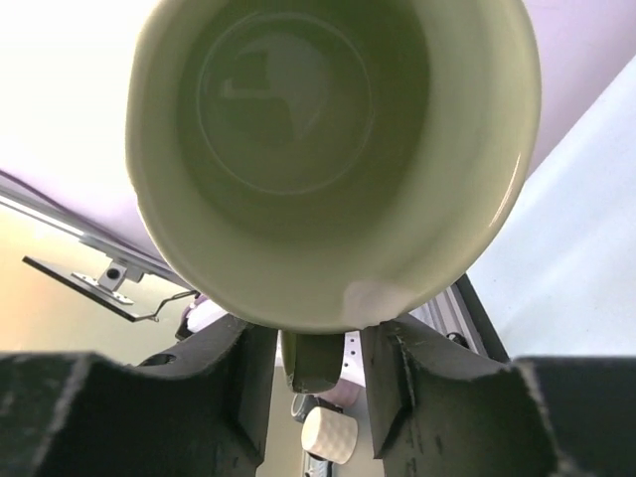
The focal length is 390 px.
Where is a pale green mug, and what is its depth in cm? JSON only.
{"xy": [330, 151], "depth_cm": 15.0}
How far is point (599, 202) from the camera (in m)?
0.495
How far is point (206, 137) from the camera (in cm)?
13.4
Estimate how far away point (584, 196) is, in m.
0.522
